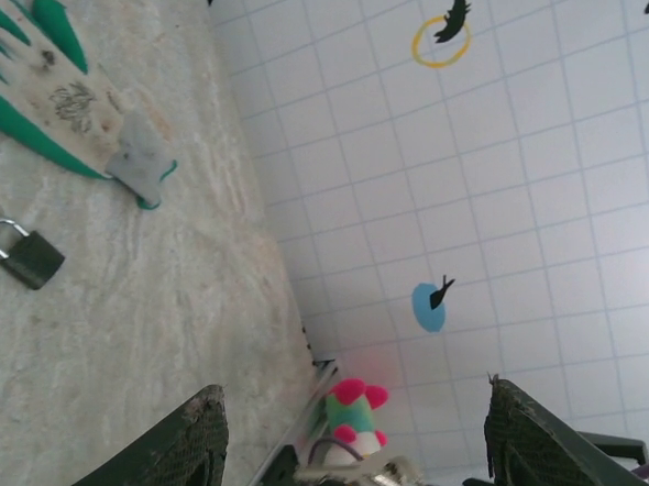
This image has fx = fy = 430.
[request] Splitting the image down the middle and listing items per half, on which half's list, left or right, does the glove not appear?
[reply] Right.
[request] Which side, right or left, should the arm veer to avoid clipping the glove?
[reply] Right.
